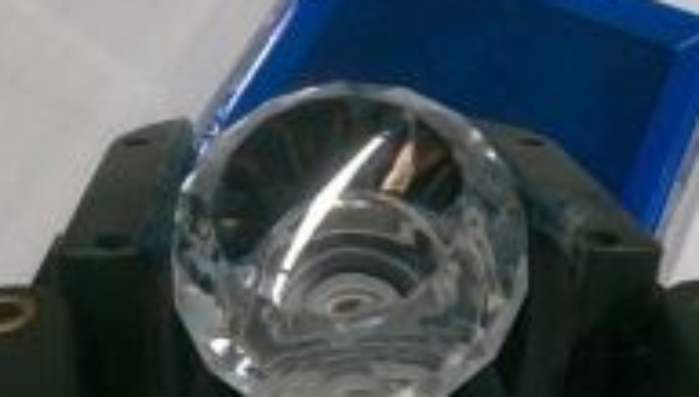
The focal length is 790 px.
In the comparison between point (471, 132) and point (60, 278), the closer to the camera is point (60, 278).
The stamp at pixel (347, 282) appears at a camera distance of 10cm.
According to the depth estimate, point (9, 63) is 17cm from the camera.
